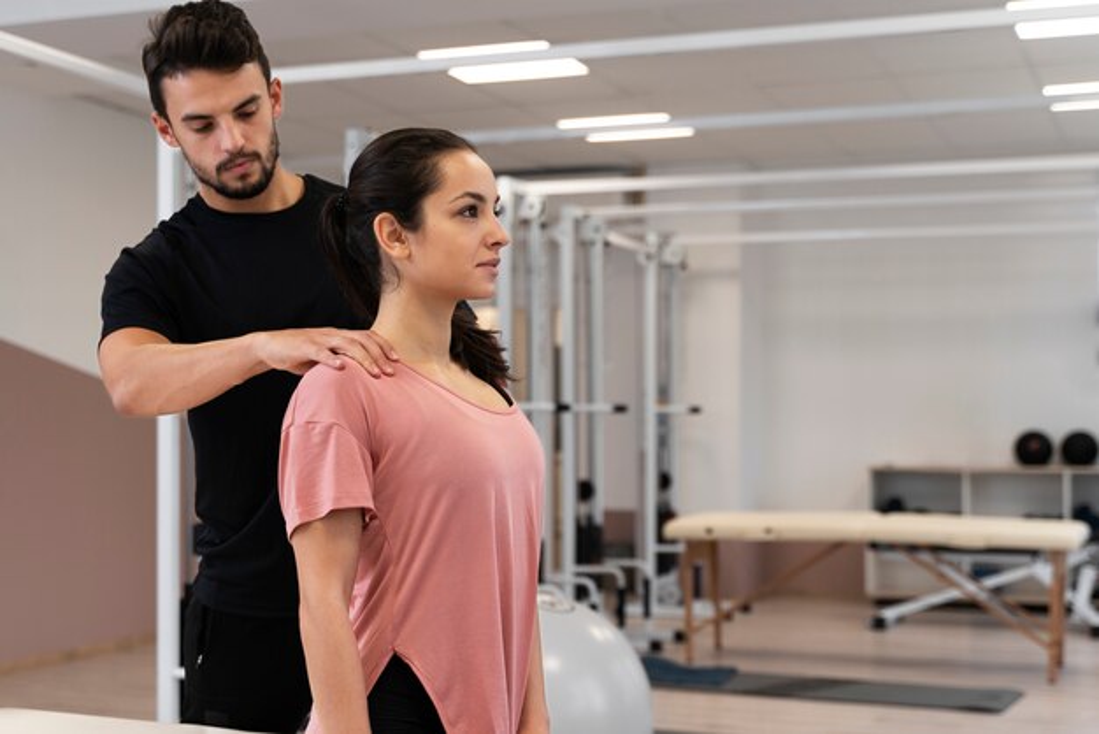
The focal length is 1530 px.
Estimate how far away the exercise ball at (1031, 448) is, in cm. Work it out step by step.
Edges: (1013, 448), (1053, 448)
Real size ≈ 20.5 cm
Size in the image = 1053 − 1013 = 40 px
Distance = focal length × real size ÷ size in the image = 1530 × 20.5 ÷ 40 = 784.1 cm
